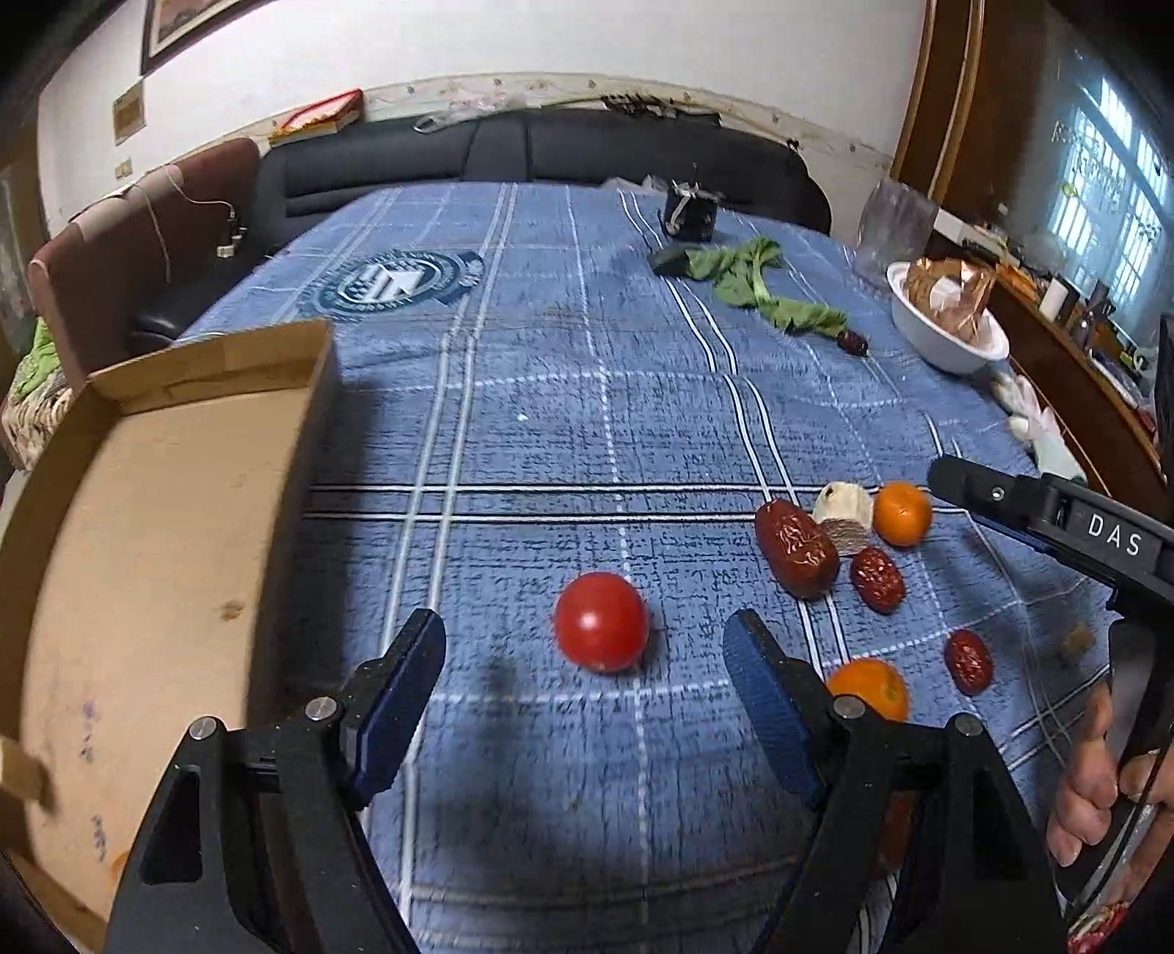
If the robot picked up the white bowl at (952,356), it would carry it to the cherry tomato at (601,617) by moving it to the left in the frame.
The white bowl at (952,356) sits, compared with the shallow cardboard tray at (205,448), to the right in the photo.
Vertical direction of the white bowl at (952,356) from the cherry tomato at (601,617) in the frame: up
Along the camera's depth axis, the white bowl at (952,356) relative to the cherry tomato at (601,617) is farther.
the white bowl at (952,356) is the destination; in depth from the camera, the shallow cardboard tray at (205,448) goes farther
